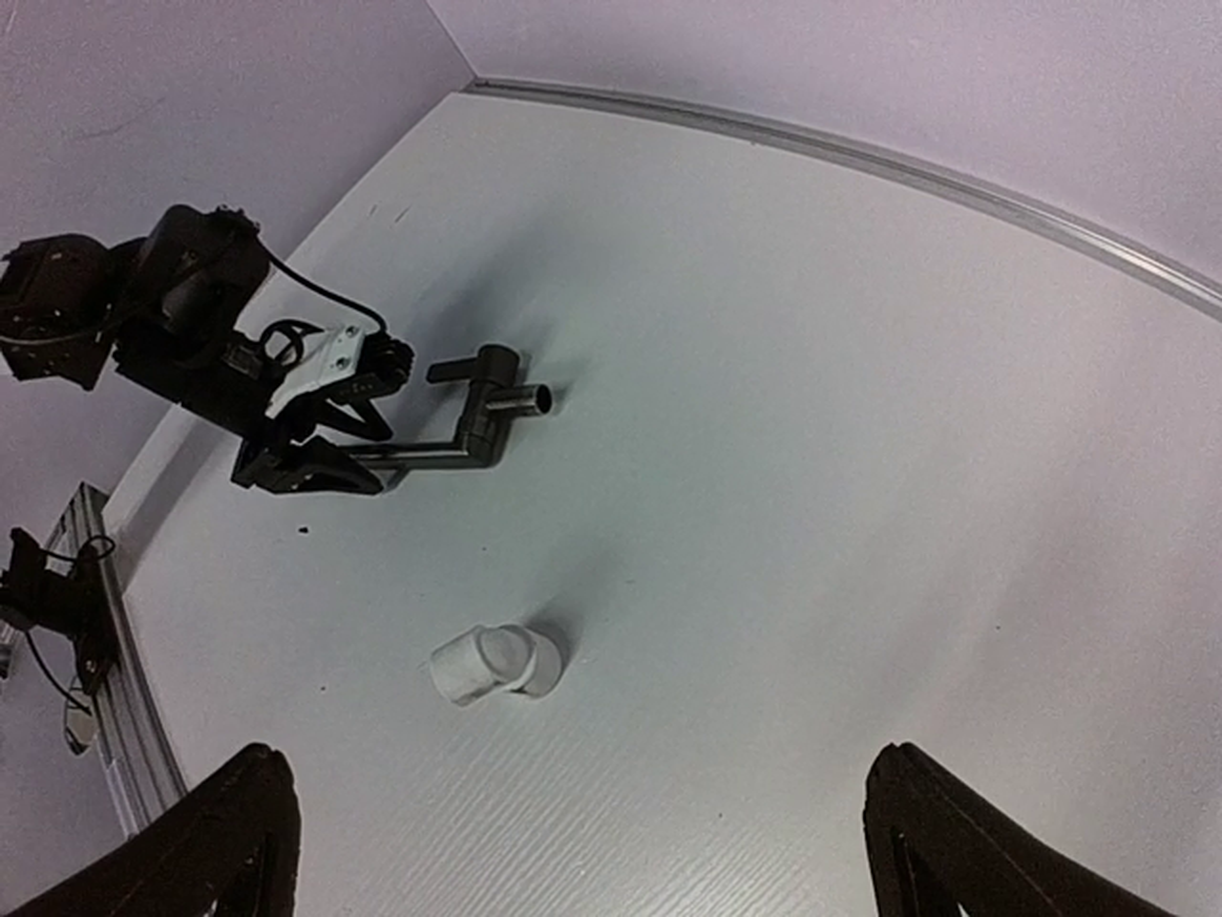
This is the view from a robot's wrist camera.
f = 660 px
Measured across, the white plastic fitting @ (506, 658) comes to 3 cm.
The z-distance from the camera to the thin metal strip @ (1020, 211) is 36 cm.
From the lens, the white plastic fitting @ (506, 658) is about 32 cm away.
